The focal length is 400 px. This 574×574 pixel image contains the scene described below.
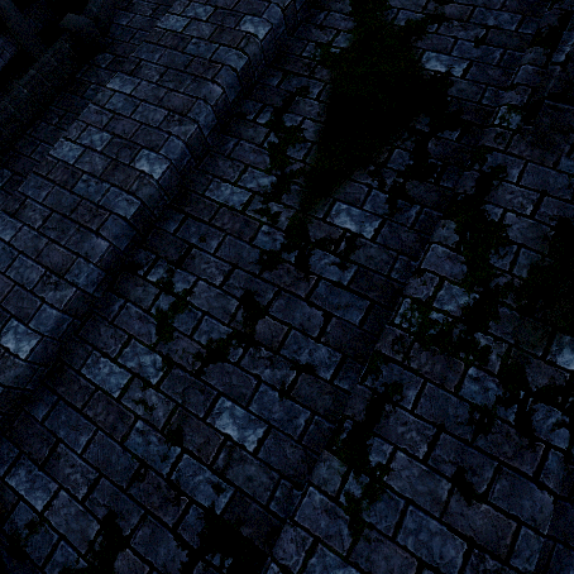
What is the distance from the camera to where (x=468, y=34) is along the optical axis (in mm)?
3264

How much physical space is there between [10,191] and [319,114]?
8.94 feet

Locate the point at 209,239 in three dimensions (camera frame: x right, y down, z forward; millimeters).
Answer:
(-580, -352, 2947)

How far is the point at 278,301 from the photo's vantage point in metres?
2.70

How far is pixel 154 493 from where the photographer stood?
2.38 m

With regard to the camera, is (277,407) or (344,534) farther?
(277,407)

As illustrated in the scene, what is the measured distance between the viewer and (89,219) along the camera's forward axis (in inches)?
111

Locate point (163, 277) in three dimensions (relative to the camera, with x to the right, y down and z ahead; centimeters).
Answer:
(-90, -7, 289)

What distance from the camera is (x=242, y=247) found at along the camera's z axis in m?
2.88

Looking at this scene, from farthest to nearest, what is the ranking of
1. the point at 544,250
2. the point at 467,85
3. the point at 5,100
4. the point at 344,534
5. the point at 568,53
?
the point at 5,100, the point at 467,85, the point at 568,53, the point at 544,250, the point at 344,534

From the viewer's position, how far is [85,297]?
2.79 meters

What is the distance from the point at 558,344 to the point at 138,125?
3105mm

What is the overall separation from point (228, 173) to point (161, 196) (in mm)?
545

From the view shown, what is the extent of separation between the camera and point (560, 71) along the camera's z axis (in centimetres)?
250

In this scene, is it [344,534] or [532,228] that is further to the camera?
[532,228]

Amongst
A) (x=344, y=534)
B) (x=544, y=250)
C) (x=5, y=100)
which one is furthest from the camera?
(x=5, y=100)

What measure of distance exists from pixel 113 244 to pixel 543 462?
110 inches

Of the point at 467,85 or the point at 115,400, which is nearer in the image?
the point at 115,400

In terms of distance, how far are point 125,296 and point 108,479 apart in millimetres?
1187

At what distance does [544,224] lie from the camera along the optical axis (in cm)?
231

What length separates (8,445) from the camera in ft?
8.59

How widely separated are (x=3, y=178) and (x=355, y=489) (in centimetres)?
377

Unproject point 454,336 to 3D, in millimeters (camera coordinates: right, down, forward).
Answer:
(875, 259, 2171)
